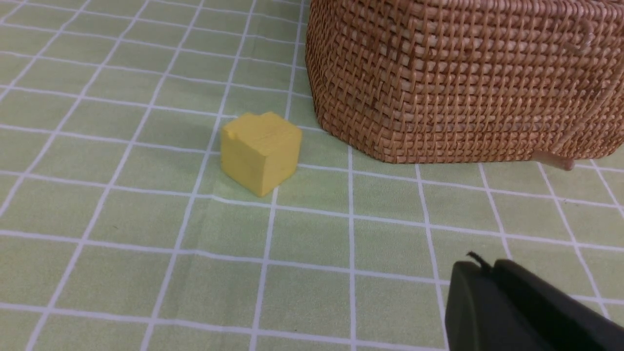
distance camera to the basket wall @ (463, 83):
0.265 meters
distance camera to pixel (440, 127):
0.287 meters
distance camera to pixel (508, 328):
0.082 meters
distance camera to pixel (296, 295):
0.220 meters
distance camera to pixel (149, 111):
0.305 meters
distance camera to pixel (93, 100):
0.305 meters
